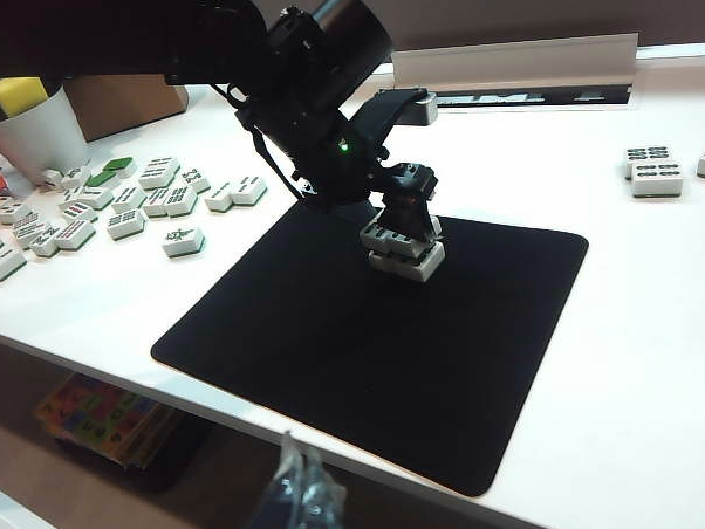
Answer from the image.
Please tell me the depth of the surface at x=95, y=142 as seen from the camera. -> About 1.079m.
Please tell me the depth of the surface at x=341, y=371 as seen from the camera. -> About 0.470m.
Please tell me the depth of the surface at x=483, y=457 as seen from the camera. -> About 0.380m.
